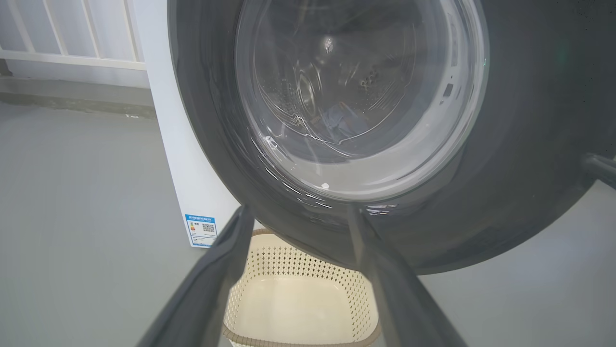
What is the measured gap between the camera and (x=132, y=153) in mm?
783

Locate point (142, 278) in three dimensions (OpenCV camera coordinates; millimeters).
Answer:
(-366, 245, 507)

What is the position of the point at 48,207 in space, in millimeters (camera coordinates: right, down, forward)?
(-714, 108, 607)

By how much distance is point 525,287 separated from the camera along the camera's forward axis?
59.2cm

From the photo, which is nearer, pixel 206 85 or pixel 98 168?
pixel 206 85

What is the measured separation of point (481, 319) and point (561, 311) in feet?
0.790

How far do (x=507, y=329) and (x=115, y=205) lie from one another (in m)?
1.032

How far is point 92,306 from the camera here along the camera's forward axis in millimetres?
444

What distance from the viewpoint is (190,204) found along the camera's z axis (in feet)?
1.613

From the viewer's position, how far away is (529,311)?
535 mm

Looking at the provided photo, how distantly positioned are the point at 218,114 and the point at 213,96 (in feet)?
0.090

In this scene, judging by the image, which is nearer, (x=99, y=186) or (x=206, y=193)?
(x=206, y=193)

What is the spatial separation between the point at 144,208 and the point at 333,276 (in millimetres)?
549

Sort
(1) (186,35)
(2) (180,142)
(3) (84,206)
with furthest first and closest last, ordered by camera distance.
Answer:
(3) (84,206), (2) (180,142), (1) (186,35)

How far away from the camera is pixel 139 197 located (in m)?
0.677

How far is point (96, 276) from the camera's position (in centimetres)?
49.3

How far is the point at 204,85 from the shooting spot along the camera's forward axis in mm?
332
